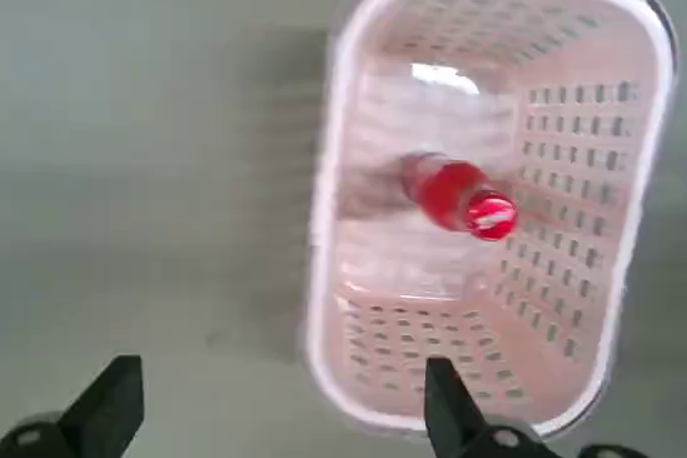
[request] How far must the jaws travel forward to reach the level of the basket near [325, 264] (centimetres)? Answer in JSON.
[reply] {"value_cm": 14.8}
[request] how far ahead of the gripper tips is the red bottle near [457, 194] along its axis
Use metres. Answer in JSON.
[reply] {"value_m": 0.156}
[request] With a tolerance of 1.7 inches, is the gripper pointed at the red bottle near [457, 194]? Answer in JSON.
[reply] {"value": false}
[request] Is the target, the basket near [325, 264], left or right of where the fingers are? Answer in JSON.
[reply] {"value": "right"}
